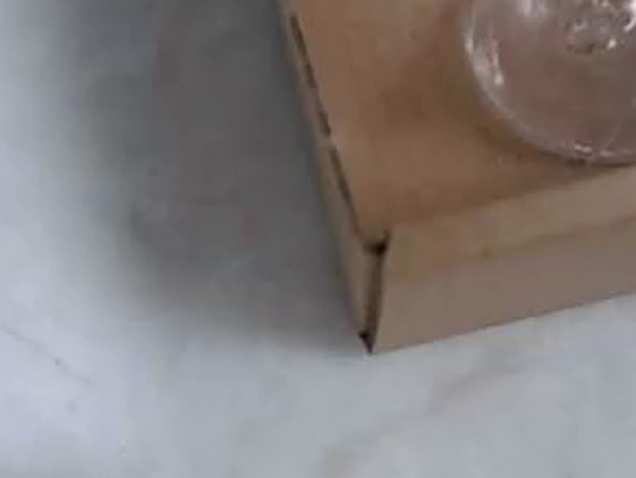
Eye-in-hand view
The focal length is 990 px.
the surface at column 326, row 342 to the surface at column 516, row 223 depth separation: 3.6 cm.
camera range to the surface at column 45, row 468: 16.3 cm.
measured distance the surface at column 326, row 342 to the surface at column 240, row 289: 1.8 cm.
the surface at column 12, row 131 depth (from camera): 18.5 cm.
